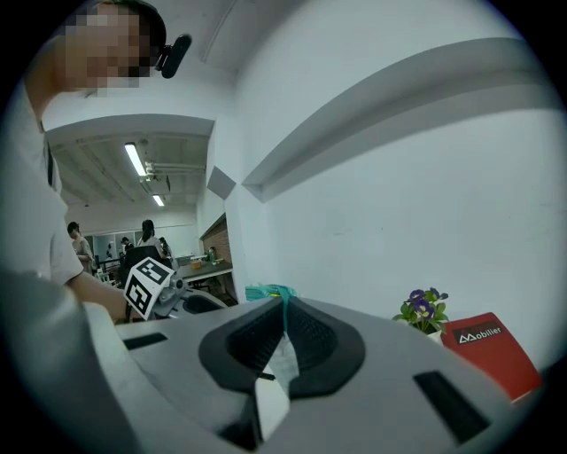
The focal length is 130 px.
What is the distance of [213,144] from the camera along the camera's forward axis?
91.5cm

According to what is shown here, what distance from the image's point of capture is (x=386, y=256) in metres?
0.40

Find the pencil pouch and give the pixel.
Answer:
(267,290)

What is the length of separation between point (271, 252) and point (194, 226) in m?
5.75

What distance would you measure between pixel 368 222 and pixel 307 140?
0.45 m

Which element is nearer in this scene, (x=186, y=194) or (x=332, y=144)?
(x=332, y=144)

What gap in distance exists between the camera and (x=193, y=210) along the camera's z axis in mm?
5210

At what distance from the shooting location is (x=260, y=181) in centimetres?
94.8

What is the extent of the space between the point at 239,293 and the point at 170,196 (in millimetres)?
5015

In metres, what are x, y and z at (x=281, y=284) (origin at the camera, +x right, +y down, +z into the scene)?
(-0.029, 0.391, 0.914)

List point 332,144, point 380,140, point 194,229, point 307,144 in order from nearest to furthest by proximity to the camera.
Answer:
point 380,140 < point 332,144 < point 307,144 < point 194,229

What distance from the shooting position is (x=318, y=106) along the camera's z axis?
0.37 m

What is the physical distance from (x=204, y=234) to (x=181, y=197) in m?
2.06

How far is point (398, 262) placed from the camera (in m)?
0.37

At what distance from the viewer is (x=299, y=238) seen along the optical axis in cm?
73.5

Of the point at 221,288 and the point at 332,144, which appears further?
the point at 221,288

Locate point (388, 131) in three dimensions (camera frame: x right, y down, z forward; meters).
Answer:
(0.361, -0.342, 0.338)

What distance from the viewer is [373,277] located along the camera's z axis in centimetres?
43.9
